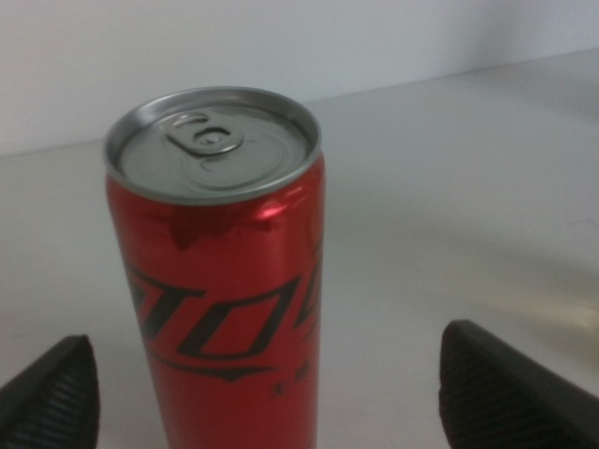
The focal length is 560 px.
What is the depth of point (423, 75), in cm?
51.8
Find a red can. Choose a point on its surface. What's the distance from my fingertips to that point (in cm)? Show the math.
Where the fingertips would meet: at (278, 363), depth ≈ 11.9 cm
Red can: at (217, 261), depth ≈ 12.9 cm
Forward = object depth - fingertip depth = 12.9 - 11.9 = 1.0 cm
Right of the fingertips ≈ -1.4 cm
Down from the fingertips ≈ -2.1 cm
Distance = √(forward² + right² + down²) = √(1.0² + (-1.4)² + (-2.1)²) = 2.7 cm
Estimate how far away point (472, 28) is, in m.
0.502
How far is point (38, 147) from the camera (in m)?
0.461
